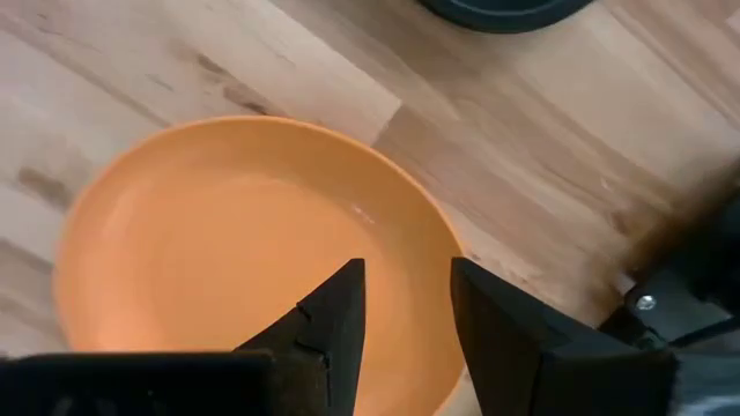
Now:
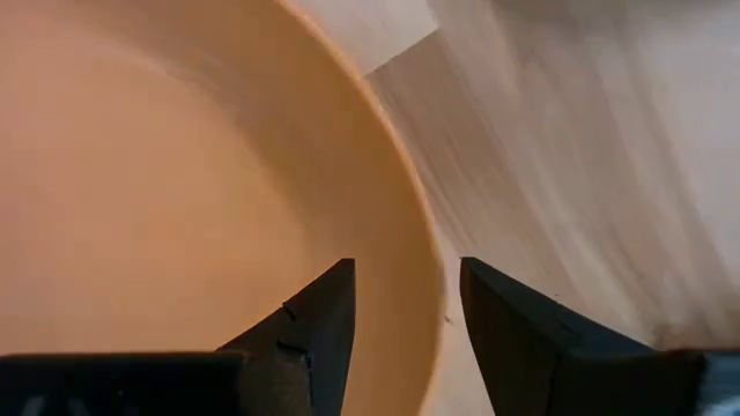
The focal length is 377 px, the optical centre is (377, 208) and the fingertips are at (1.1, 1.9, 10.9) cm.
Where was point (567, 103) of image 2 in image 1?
[488, 110]
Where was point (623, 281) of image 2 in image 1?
[575, 195]
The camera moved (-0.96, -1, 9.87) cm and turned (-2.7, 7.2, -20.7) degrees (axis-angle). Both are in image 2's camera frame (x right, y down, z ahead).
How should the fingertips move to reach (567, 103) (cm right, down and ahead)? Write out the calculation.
Match in image 1: (488, 110)
Lens distortion: small
With the camera's turn undone = (488, 110) rotated by (2.7, -7.2, 20.7) degrees = (470, 131)
Parallax in x = 470 - 567 = -97 px
Pixels from centre = 470 - 377 = 93 px
Depth = (focal length * move right - pixels from centre * move ahead) / parallax = (377 * (-0.96) - 93 * 9.87) / (-97) = (-361.92 - 917.91) / (-97) = -1279.83 / (-97) = 13.2 cm
Right of the camera = (x - centre x) * depth / focal length = (567 - 377) * 13.2 / 377 = 6.7 cm
Down from the camera = (y - centre y) * depth / focal length = (103 - 208) * 13.2 / 377 = -3.7 cm
Offset = (right, down, depth) - fingertips = (6.7, -3.7, 13.2) - (1.1, 1.9, 10.9) = (5.6, -5.6, 2.3) cm
Would the fingertips close on that exact spot? no
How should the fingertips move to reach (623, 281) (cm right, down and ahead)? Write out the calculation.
Match in image 1: (575, 195)
Lens distortion: small
With the camera's turn undone = (575, 195) rotated by (2.7, -7.2, 20.7) degrees = (514, 238)
Parallax in x = 514 - 623 = -109 px
Pixels from centre = 514 - 377 = 137 px
Depth = (focal length * move right - pixels from centre * move ahead) / parallax = (377 * (-0.96) - 137 * 9.87) / (-109) = (-361.92 - 1352.19) / (-109) = -1714.11 / (-109) = 15.7 cm
Right of the camera ~ 10.4 cm
Down from the camera ~ 3.1 cm
Offset = (right, down, depth) - fingertips = (10.4, 3.1, 15.7) - (1.1, 1.9, 10.9) = (9.3, 1.2, 4.8) cm
Would the fingertips close on that exact spot? no
